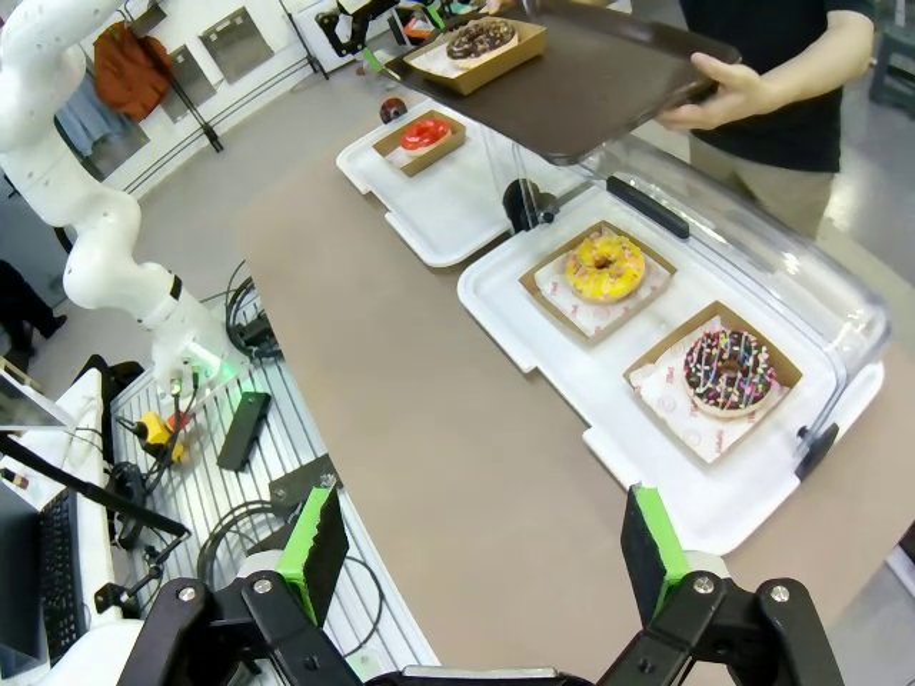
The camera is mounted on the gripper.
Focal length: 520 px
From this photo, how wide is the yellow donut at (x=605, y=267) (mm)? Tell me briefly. For the yellow donut at (x=605, y=267), the width is 96 mm.
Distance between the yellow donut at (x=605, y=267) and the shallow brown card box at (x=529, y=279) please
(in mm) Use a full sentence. The estimated distance from the shallow brown card box at (x=529, y=279) to the yellow donut at (x=605, y=267) is 93 mm.
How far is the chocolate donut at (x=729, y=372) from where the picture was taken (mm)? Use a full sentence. From where the picture was taken, the chocolate donut at (x=729, y=372) is about 457 mm away.
